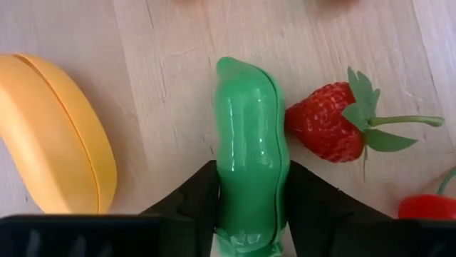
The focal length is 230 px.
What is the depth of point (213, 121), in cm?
10.4
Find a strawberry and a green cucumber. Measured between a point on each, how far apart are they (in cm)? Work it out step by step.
Strawberry: at (324, 128), depth ≈ 8.0 cm
Green cucumber: at (249, 150), depth ≈ 8.3 cm
Gap across the image ≈ 2.7 cm
Depth gap = 8.3 − 8.0 = 0.3 cm
Total distance = √(gap across the image² + depth gap²) = √(2.7² + 0.3²) = 2.7 cm
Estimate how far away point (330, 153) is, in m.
0.08
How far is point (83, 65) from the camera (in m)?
0.11
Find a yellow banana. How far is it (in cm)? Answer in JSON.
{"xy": [58, 135], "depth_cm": 8.4}
